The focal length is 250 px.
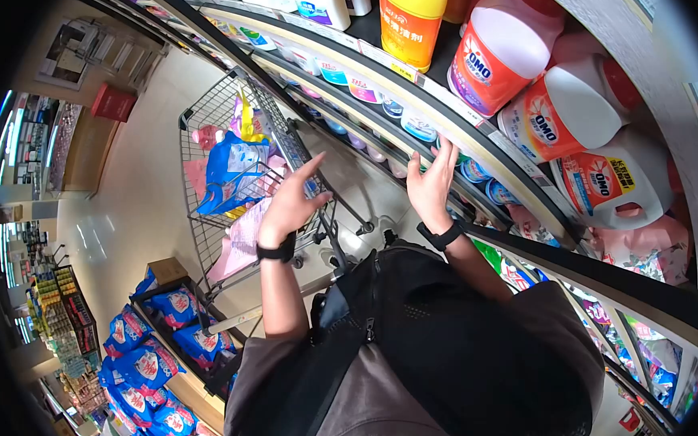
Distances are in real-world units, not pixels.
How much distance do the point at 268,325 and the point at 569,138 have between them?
50.6cm

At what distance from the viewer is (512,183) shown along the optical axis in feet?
0.976

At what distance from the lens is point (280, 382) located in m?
0.256

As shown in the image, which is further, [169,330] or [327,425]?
[169,330]

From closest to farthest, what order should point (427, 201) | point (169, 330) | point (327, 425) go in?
1. point (327, 425)
2. point (427, 201)
3. point (169, 330)

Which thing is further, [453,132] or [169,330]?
[169,330]

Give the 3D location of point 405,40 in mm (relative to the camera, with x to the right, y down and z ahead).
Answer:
(65, -217, 237)

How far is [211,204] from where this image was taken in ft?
2.179

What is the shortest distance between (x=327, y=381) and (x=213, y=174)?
24.66 inches

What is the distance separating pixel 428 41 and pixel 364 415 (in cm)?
39.5

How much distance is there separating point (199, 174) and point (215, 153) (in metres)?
0.306

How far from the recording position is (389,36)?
10.10 inches

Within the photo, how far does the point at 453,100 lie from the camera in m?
0.286

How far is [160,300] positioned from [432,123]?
1953 mm

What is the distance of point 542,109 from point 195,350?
1943 millimetres

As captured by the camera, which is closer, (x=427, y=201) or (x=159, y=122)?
(x=427, y=201)

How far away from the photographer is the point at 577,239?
27.7 centimetres

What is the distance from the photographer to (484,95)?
0.235 m

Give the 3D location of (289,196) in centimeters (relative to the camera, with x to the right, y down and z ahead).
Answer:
(-9.5, -3.5, 38.6)

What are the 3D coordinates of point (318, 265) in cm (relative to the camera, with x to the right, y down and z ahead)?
(-18.9, 29.1, 147.9)

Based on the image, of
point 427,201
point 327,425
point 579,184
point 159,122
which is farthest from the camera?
point 159,122

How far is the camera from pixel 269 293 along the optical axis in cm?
38.6

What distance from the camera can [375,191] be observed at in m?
1.488
